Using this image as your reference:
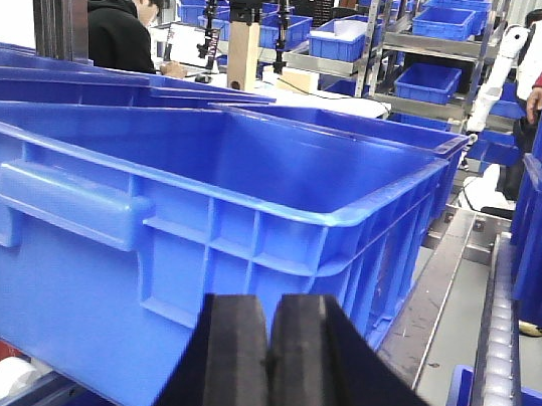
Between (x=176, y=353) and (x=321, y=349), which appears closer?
(x=321, y=349)

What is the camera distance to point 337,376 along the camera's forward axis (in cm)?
8.5

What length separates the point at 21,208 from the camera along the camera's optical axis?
30.2 centimetres

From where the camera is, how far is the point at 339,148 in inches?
25.20

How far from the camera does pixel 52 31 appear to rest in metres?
0.975

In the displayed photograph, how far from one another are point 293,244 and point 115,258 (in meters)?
0.116

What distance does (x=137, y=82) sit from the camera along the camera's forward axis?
751 millimetres

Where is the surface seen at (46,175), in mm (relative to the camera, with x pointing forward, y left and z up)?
(293, 131, 16)

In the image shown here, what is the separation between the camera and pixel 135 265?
0.947 ft

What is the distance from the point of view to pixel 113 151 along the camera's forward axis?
50.8cm

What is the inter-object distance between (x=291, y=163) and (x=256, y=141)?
59mm

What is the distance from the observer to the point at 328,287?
268 mm

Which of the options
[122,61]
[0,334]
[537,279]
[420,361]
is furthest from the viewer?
[122,61]

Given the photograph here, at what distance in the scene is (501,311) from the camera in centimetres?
63.3

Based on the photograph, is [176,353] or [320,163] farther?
[320,163]

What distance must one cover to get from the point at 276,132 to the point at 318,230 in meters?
0.454

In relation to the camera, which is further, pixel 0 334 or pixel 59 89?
pixel 59 89

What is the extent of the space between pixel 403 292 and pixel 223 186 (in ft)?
0.961

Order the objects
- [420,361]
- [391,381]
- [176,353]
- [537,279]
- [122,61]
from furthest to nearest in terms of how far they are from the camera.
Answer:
[122,61] → [537,279] → [420,361] → [176,353] → [391,381]

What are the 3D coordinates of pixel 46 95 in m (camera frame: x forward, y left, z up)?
(0.611, 0.274, 0.131)

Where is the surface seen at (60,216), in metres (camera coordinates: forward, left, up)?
(0.288, 0.121, -0.008)

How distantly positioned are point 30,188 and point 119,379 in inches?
5.06

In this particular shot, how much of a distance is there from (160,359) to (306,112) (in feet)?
2.618
